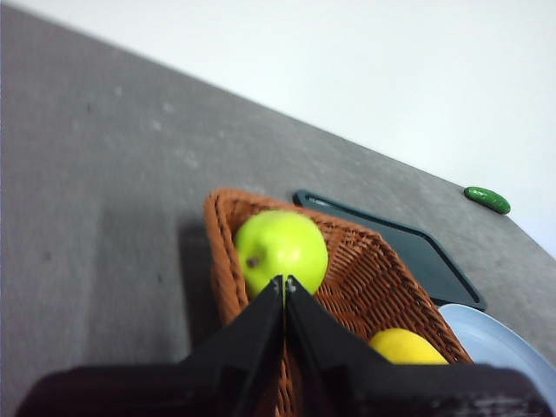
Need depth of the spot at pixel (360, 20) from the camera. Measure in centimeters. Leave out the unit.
75.9
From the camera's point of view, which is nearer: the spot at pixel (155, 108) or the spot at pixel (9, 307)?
spot at pixel (9, 307)
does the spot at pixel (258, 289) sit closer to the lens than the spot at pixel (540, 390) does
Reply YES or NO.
YES
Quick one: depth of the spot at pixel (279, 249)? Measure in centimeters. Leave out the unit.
26.0
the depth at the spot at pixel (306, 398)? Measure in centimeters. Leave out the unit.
9.0
